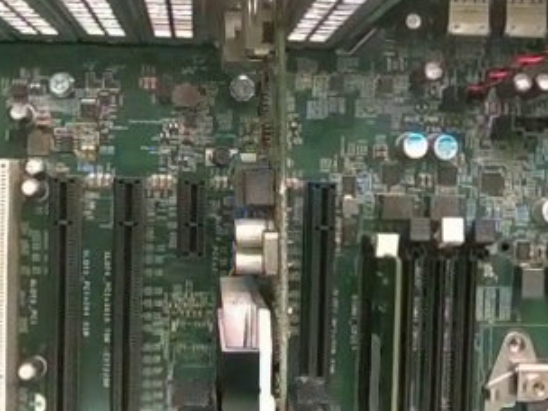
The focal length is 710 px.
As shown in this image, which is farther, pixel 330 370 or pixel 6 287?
pixel 330 370

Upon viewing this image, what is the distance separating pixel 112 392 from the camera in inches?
8.96

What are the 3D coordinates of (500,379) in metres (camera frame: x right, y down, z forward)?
(0.074, 0.057, 0.241)

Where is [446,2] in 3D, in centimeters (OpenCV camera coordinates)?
(5.2, -6.2, 22.1)

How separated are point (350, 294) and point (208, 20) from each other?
0.10 m

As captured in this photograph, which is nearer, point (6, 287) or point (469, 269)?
point (6, 287)

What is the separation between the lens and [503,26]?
0.22 meters

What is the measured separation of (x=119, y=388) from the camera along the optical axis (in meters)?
0.23

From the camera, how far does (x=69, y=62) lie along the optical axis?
0.732ft

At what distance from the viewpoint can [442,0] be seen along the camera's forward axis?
0.22 m

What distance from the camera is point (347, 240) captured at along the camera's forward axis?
235 millimetres

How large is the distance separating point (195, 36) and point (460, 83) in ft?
0.29

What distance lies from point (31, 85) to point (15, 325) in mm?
77

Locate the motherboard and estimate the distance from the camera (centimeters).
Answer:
(538, 177), 24.1 centimeters

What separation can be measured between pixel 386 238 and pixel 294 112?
51mm

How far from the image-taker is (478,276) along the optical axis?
240 millimetres

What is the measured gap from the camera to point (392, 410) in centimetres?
23.5
